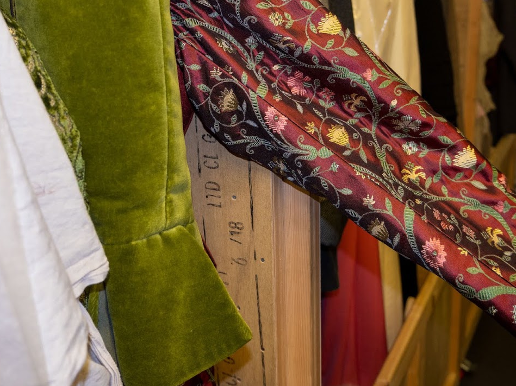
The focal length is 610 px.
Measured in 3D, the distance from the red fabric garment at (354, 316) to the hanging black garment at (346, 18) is 74 cm.
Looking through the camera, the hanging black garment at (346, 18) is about 135 cm away.
